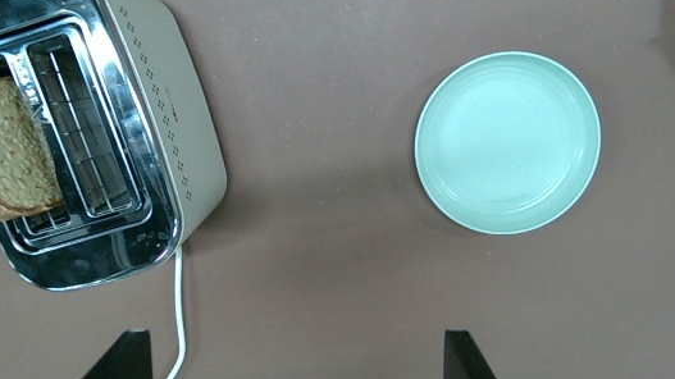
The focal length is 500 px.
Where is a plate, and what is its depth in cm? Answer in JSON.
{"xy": [507, 137], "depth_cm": 54.9}
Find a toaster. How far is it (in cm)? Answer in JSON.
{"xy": [94, 54], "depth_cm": 36.8}
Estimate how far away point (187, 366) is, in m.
0.611
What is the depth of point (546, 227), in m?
0.571
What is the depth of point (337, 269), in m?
0.585
